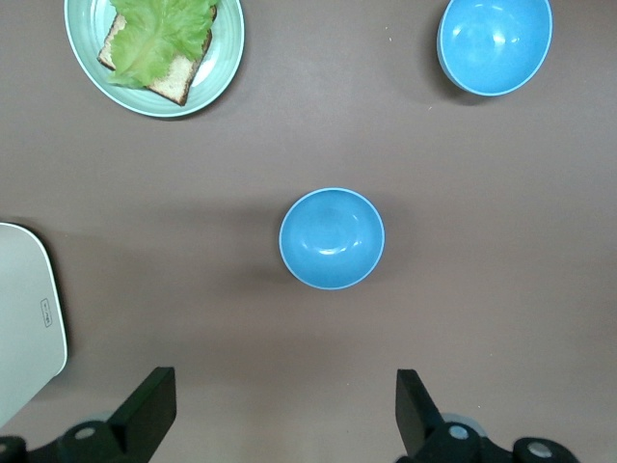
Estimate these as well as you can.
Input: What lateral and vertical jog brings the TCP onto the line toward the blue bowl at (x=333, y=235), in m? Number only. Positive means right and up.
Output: 0.040, 0.031
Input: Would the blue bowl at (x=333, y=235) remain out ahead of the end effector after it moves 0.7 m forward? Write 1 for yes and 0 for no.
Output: 0
